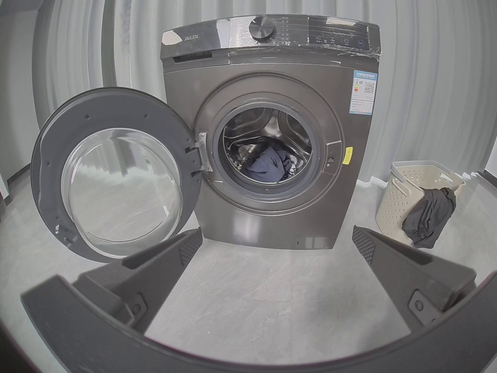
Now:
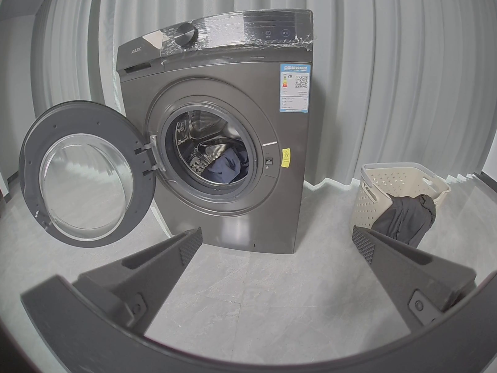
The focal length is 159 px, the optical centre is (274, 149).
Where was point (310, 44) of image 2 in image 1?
[379, 56]
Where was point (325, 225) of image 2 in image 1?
[354, 220]
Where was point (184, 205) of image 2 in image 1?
[230, 207]
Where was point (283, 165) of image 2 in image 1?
[344, 162]
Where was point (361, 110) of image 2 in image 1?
[383, 113]
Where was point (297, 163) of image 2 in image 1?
[354, 160]
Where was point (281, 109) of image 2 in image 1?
[351, 111]
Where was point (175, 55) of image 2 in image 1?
[247, 48]
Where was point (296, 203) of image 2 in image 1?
[348, 198]
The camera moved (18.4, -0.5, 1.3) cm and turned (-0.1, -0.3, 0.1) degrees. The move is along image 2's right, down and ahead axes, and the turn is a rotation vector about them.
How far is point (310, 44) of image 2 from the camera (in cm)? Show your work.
In image 1: (379, 56)
Lens distortion: too large to triangulate
Estimated depth: about 30.0 cm
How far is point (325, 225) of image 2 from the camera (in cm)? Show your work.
In image 1: (354, 220)
Lens distortion: too large to triangulate
Estimated depth: about 77.9 cm
